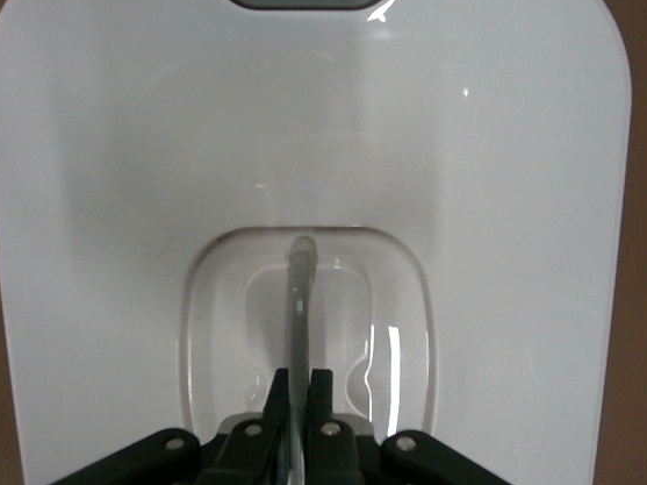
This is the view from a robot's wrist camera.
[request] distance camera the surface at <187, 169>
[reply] around 16 cm
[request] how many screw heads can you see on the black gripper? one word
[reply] Four
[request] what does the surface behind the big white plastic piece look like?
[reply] It's a plain brown surface, visible along the left and right edges.
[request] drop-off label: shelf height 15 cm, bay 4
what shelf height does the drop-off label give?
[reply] The label gives a shelf height of 15 cm.
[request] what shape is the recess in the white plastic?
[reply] It's roughly a rectangle with rounded corners.
